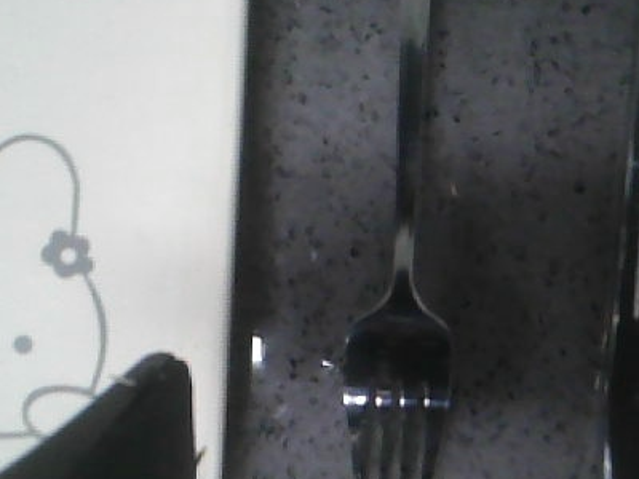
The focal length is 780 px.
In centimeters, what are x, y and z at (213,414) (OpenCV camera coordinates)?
(-2.4, 4.0, 18.6)

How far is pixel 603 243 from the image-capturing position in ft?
0.600

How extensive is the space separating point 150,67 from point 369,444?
10.4cm

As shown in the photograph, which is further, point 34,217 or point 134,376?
point 34,217

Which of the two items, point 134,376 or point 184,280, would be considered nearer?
point 134,376

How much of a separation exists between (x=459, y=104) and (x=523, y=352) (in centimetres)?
6.1

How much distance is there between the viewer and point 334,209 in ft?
0.619

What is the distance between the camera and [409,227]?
18.7 centimetres

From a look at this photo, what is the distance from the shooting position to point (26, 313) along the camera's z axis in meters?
0.197

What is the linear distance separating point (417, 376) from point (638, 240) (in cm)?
6.1

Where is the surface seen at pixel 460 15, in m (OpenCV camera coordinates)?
(0.033, -0.053, 0.182)

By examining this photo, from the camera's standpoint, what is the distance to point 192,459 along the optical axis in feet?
0.388

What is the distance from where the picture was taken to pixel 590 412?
18.7 centimetres

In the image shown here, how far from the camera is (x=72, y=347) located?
197mm

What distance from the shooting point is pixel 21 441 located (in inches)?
7.88

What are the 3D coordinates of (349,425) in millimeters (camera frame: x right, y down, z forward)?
(7, 45, 193)

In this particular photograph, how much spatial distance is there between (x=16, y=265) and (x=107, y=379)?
3.5 cm

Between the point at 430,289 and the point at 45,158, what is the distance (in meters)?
0.097

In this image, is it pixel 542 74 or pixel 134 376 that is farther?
pixel 542 74

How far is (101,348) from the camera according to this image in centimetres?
19.6

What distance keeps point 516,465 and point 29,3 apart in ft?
0.523
